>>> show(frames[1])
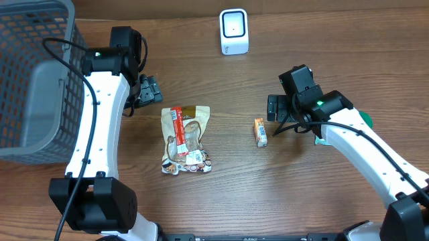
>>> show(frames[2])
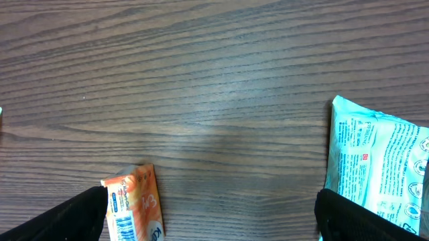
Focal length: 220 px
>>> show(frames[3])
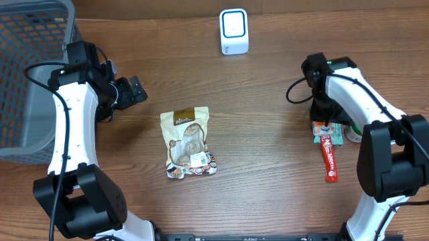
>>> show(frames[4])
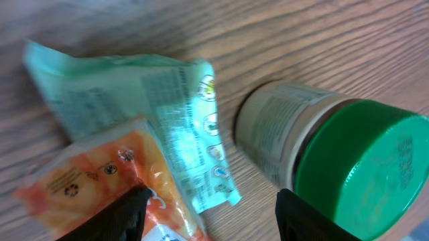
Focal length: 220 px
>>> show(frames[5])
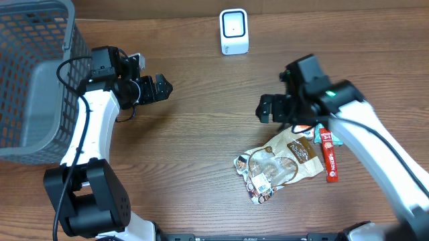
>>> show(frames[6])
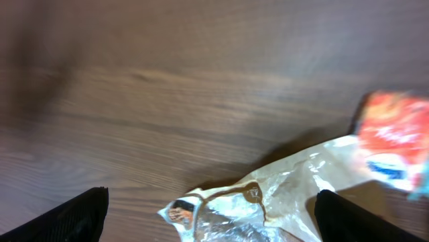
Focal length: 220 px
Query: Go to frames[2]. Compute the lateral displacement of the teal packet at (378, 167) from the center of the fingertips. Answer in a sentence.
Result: It's 5.4 in right.
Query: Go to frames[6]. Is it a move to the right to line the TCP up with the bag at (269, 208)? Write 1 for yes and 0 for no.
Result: 1
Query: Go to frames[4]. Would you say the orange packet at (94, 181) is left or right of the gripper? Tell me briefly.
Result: Left for the orange packet at (94, 181).
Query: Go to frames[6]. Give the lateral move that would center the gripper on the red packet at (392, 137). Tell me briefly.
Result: 5.8 in right or so.
